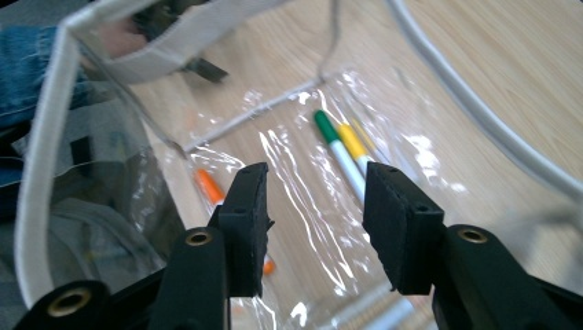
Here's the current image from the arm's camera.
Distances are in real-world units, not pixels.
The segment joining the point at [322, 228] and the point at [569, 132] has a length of 309 mm.
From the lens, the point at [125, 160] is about 383 mm away.
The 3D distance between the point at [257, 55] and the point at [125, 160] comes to 219 mm.
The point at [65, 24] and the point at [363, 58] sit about 327 mm from each other.
